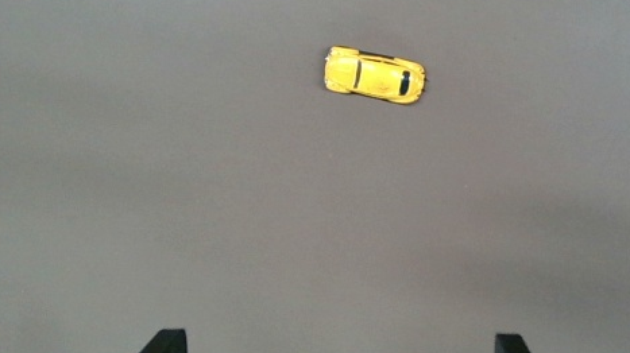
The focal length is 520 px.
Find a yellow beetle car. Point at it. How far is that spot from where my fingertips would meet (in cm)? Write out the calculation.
Where the fingertips would meet: at (345, 344), depth ≈ 16.4 cm
Yellow beetle car: at (354, 72), depth ≈ 54.6 cm
Forward = object depth - fingertip depth = 54.6 - 16.4 = 38.2 cm
Right of the fingertips ≈ -1.6 cm
Down from the fingertips ≈ -14.6 cm
Total distance = sqrt(forward^2 + right^2 + down^2) = sqrt(38.2^2 + (-1.6)^2 + (-14.6)^2) = 40.9 cm
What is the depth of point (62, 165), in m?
0.618
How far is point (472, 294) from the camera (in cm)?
62.4
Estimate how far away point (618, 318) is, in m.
0.618
